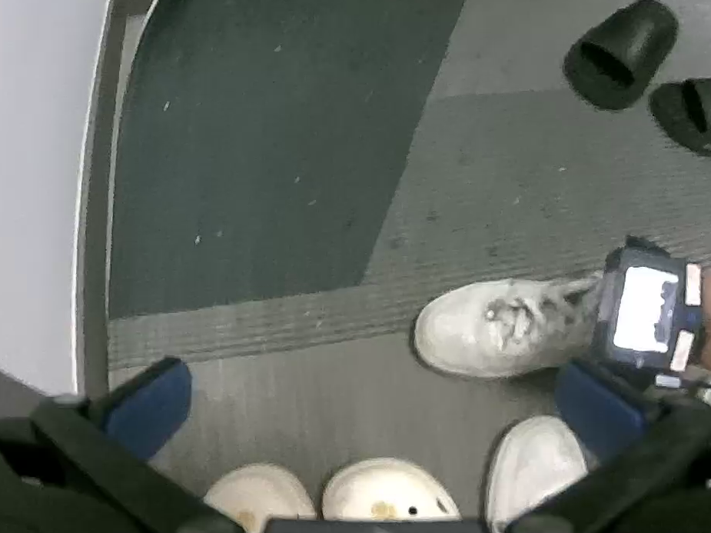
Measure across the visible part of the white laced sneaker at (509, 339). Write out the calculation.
Actual size ≈ 9.7 cm
Opposite edges: (505, 280), (512, 375)
Size in the image = √((512 − 505)² + (375 − 280)²) = 95 px
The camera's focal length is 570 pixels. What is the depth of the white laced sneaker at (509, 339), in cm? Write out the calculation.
Distance = focal length × actual size / size in the image = 570 × 9.7 / 95 = 58.2 cm
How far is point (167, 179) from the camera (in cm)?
67.8
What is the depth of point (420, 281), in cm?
63.3
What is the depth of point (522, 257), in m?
0.65
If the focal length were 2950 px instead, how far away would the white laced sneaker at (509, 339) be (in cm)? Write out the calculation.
Distance = focal length × actual size / size in the image = 2950 × 9.7 / 95 = 301.2 cm
